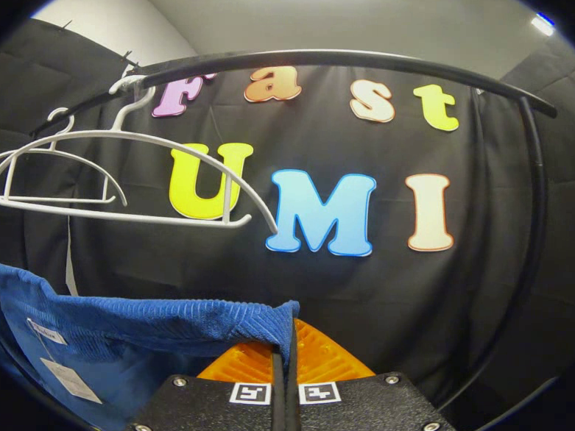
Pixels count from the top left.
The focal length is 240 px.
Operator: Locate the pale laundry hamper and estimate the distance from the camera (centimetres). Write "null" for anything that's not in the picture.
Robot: null
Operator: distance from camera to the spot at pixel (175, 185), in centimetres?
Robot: 77.0
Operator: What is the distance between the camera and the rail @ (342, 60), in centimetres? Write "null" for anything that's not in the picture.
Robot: 14.9
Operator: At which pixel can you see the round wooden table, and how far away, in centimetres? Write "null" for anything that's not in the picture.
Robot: null
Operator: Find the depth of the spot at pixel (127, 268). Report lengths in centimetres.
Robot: 70.3
